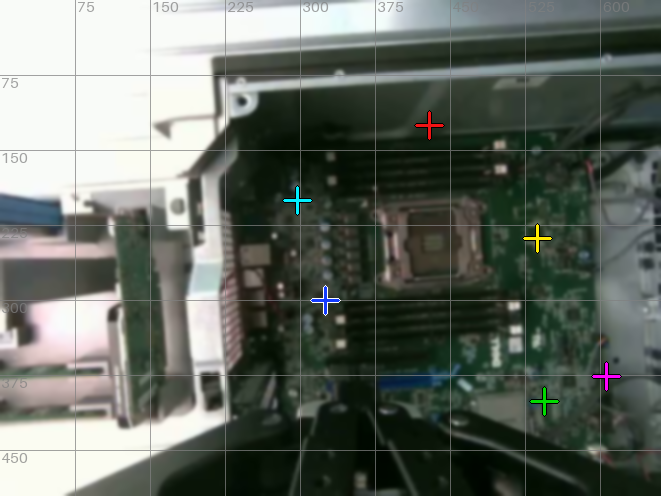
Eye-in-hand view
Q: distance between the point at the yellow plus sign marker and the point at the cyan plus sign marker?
21.3 cm
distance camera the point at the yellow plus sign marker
35.6 cm
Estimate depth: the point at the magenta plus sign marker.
36.6 cm
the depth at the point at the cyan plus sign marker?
35.4 cm
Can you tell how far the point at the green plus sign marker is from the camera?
35.6 cm
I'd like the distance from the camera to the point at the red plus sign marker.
32.7 cm
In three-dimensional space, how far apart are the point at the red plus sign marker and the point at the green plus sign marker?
26.0 cm
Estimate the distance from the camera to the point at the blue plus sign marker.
35.4 cm
